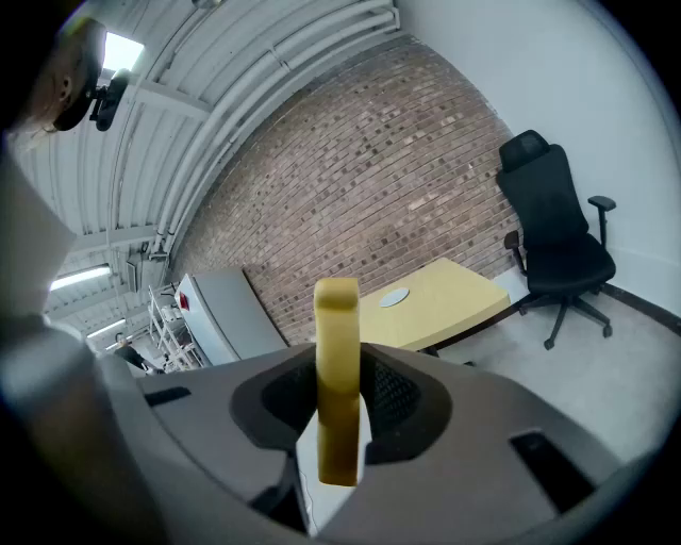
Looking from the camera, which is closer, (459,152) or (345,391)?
(345,391)

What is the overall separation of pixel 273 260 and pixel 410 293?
4.200 ft

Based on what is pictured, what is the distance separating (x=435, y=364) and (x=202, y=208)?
2.734 m

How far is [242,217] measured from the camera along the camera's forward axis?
1530 mm

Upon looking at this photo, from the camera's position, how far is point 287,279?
150.1cm

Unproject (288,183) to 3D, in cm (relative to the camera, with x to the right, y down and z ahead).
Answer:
(-47.6, -75.0, 128.2)

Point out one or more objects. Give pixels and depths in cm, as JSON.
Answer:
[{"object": "bread", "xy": [337, 373], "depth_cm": 8.2}]

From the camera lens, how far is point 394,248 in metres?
1.149

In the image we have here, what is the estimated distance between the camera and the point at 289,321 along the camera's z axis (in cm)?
161.8

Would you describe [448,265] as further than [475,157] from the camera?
No

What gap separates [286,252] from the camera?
143.6cm

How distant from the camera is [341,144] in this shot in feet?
3.533

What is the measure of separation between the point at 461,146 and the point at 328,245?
4.168 ft

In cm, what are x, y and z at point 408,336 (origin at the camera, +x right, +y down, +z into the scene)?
(19.1, 20.0, 43.5)

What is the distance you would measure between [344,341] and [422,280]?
79.5 centimetres

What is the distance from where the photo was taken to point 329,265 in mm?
1335

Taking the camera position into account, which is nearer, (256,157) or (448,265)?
(448,265)

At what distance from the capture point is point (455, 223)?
0.978 meters
